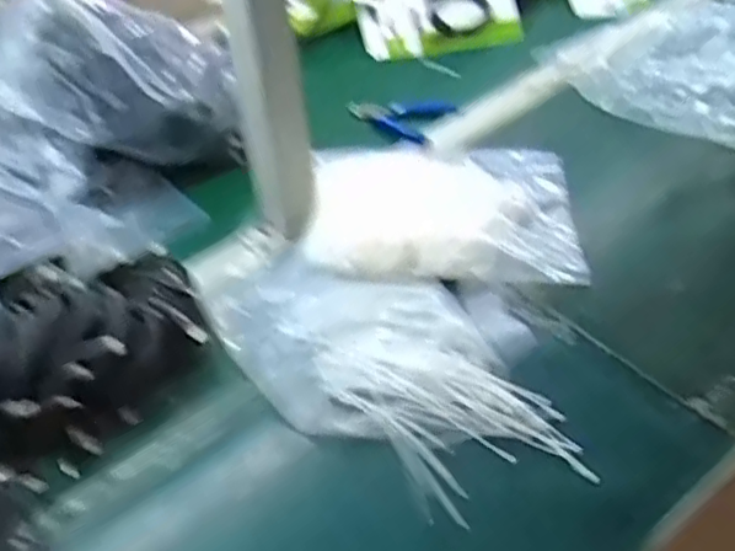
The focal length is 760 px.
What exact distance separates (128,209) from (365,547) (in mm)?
456

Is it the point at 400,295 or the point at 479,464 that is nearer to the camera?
the point at 479,464

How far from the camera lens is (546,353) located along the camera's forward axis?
0.595 m

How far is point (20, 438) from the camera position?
570mm

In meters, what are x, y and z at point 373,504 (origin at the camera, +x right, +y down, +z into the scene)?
(0.004, 0.156, 0.516)

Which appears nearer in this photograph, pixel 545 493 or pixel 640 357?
pixel 545 493

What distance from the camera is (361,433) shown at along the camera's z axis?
0.555 m

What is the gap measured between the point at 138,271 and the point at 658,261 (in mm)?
463

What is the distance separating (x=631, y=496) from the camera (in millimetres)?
517

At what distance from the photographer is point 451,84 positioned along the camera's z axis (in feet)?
3.067

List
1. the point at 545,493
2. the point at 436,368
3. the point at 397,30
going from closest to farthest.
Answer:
the point at 545,493, the point at 436,368, the point at 397,30

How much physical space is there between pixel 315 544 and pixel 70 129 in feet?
1.532

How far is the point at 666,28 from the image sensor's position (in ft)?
2.800

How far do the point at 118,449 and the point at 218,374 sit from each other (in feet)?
0.308

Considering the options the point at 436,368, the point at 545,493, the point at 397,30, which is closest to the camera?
the point at 545,493

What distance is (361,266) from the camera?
0.664 metres

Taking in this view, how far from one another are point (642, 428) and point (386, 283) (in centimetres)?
23.5

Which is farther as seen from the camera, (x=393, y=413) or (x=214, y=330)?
(x=214, y=330)

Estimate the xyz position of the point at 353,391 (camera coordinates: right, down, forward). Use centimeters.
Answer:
(-1.1, 8.9, 58.0)

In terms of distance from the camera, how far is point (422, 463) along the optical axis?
1.772 feet

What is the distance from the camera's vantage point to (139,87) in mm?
700

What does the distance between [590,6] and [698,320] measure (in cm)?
60.3

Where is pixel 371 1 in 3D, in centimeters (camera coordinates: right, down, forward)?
(0.6, -37.4, 103.9)
